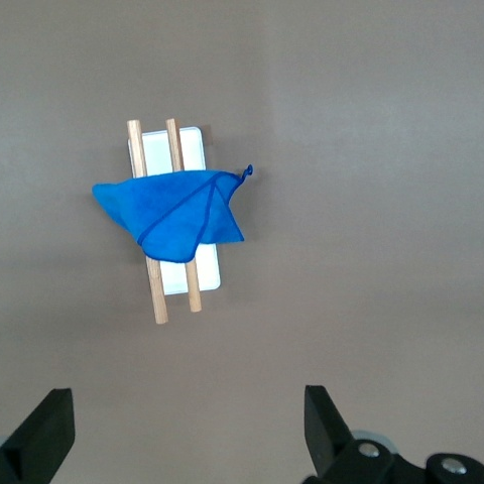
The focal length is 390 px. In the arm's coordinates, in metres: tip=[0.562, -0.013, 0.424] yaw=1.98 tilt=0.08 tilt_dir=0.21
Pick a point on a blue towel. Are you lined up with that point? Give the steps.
Blue towel: pixel (173, 212)
Where the gripper would land: (213, 242)
Offset right in the image ≈ -0.041 m
Offset up in the image ≈ 0.055 m
Image right, in the arm's axes = (cos(yaw), sin(yaw)) = (cos(1.98), sin(1.98)) = (-0.398, 0.917)
Image up, in the arm's axes = (-sin(yaw), cos(yaw)) = (-0.917, -0.398)
Move = offset right × image right + offset up × image up = -0.041 × (-0.398, 0.917) + 0.055 × (-0.917, -0.398) = (-0.034, -0.059) m
Goal = tip + move = (0.562, -0.013) + (-0.034, -0.059) = (0.528, -0.072) m
Length of the move = √((-0.034)² + (-0.059)²) = 0.068 m
Lined up (within 0.02 m)? 0.068 ≥ 0.02, so no
